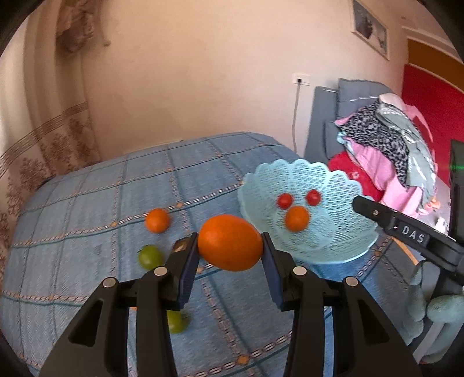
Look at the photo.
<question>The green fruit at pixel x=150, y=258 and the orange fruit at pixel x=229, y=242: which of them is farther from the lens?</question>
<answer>the green fruit</answer>
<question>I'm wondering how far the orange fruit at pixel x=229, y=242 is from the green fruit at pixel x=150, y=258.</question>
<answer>roughly 15.0 centimetres</answer>
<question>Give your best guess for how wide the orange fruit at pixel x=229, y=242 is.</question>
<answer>roughly 4.1 centimetres</answer>
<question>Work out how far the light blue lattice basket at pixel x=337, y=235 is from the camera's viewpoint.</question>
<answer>roughly 23.7 centimetres</answer>
